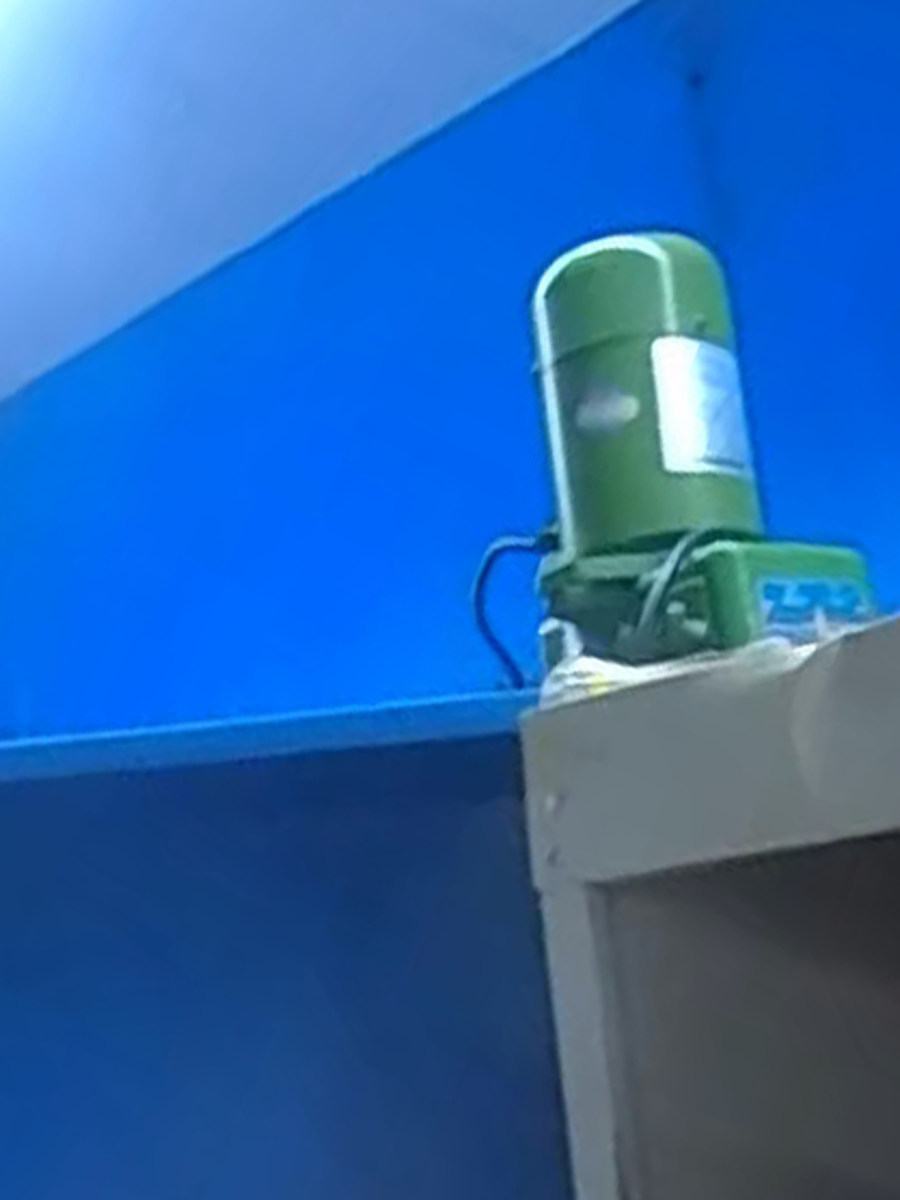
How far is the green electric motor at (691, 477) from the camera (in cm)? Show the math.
Endpoints: (669, 230), (669, 663)
True span ≈ 21.8 cm
Span in pixels = 663 − 230 = 433 px
Focal length ≈ 1740 px
Depth = focal length × true span / span in pixels = 1740 × 21.8 / 433 = 87.6 cm
